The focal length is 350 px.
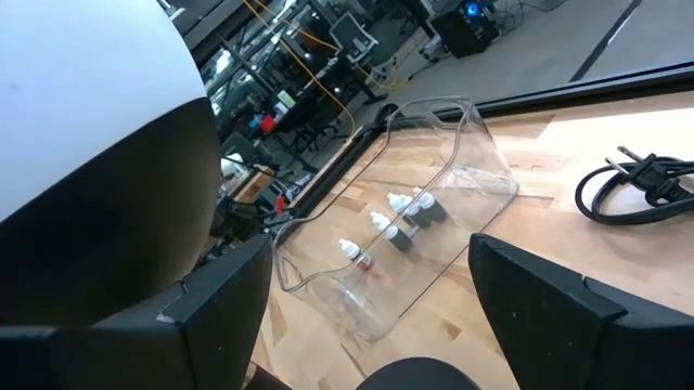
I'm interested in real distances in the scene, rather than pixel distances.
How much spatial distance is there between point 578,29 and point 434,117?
7.610ft

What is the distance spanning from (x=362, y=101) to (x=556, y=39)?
2659 mm

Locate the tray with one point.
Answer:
(434, 173)

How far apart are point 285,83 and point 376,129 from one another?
3.651 metres

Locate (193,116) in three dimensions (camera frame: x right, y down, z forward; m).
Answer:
(-0.055, -0.028, 0.126)

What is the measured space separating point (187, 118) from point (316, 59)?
4.493 metres

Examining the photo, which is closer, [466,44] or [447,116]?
[447,116]

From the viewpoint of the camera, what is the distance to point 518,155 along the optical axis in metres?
0.396

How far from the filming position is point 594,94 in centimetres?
36.3

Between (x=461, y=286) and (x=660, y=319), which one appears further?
(x=461, y=286)

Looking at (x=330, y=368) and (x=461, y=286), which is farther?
(x=330, y=368)

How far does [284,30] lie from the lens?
4.125 metres

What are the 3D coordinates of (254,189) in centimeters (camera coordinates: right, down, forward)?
(-45.2, -2.3, 174.7)

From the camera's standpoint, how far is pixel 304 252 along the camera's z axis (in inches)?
25.60

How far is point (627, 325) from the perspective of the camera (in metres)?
0.059

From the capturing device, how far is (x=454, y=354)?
0.277 m

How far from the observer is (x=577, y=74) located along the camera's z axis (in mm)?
1916

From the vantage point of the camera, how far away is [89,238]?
102mm
